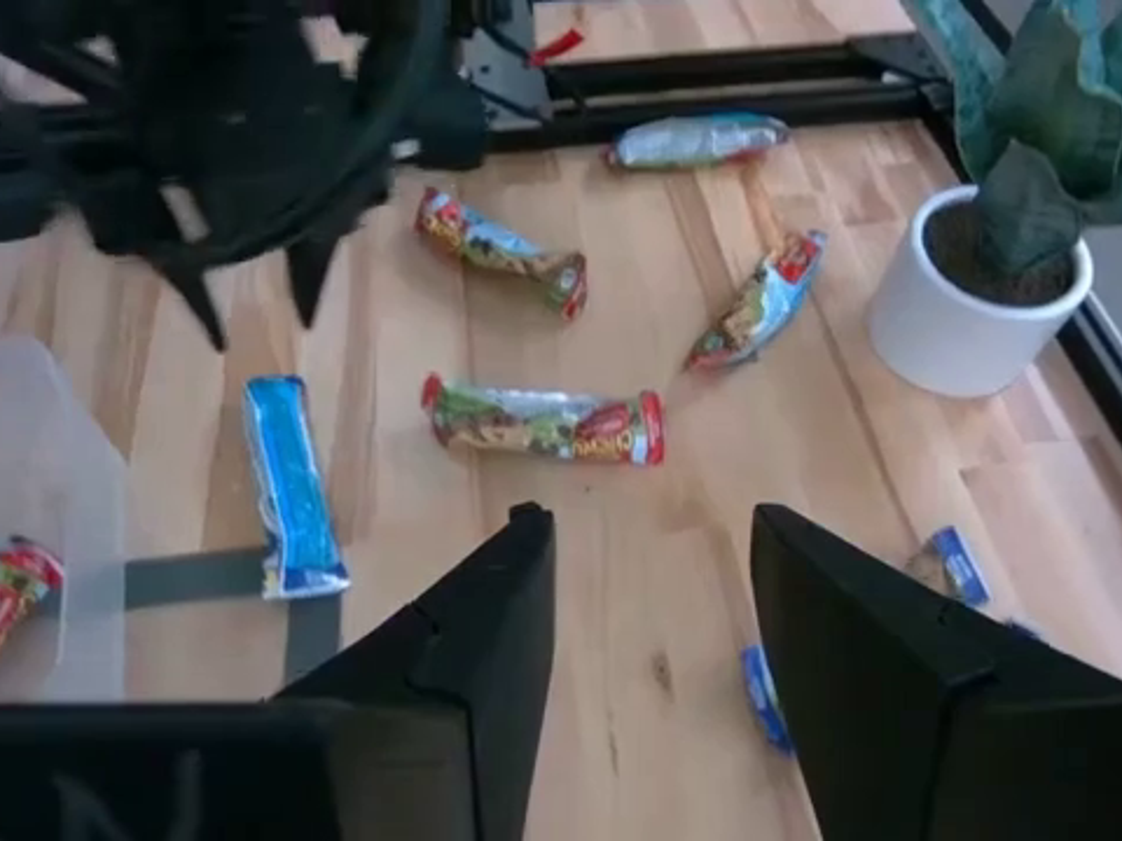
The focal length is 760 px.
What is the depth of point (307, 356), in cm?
44.1
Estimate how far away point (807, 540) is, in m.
0.092
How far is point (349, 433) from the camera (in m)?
0.414
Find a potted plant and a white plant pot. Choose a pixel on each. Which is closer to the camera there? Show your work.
Potted plant: pixel (1071, 106), depth ≈ 27.6 cm
White plant pot: pixel (957, 342), depth ≈ 39.6 cm
Compare the depths: 27.6 < 39.6
Closer to the camera: potted plant
